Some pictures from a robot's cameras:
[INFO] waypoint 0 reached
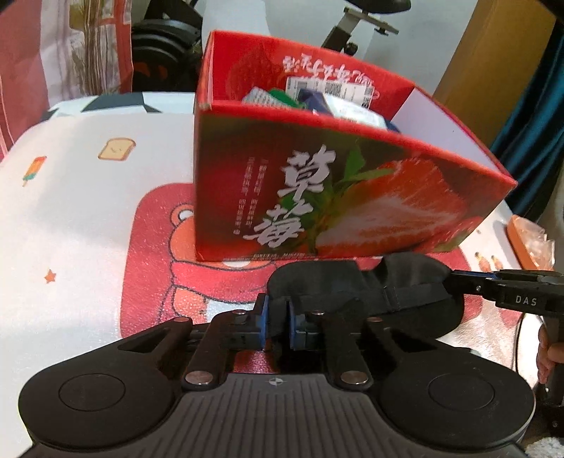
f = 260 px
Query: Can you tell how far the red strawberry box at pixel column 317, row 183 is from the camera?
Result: 15.1 cm
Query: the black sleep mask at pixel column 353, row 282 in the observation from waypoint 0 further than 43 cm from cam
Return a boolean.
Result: false
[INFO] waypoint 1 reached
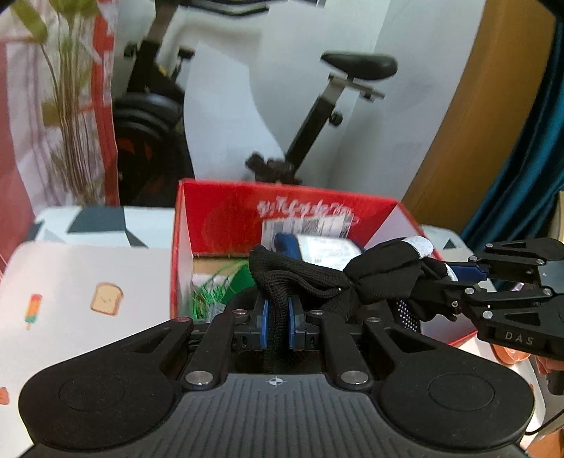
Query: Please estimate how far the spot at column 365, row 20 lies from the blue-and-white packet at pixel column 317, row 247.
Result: 104.8 cm
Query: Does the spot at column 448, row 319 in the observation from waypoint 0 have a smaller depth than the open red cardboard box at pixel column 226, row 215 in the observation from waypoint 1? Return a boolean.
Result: true
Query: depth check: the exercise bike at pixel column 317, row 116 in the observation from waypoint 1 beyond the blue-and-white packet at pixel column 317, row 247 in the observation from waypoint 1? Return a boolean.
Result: true
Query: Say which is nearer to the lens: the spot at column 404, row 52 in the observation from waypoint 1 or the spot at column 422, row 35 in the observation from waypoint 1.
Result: the spot at column 422, row 35 in the observation from waypoint 1
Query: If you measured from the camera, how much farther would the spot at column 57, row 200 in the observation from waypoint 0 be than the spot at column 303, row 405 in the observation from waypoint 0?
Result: 14.1 cm
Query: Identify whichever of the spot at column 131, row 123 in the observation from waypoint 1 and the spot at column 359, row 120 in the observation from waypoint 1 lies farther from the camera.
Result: the spot at column 359, row 120 in the observation from waypoint 1
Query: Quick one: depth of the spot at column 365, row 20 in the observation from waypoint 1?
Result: 76.2 cm
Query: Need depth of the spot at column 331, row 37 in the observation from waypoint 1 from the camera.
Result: 81.6 cm
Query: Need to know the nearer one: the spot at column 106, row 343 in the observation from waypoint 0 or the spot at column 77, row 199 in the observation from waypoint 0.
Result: the spot at column 106, row 343 in the observation from waypoint 0
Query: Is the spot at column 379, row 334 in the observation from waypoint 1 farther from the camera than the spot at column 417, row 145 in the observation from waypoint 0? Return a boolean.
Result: false
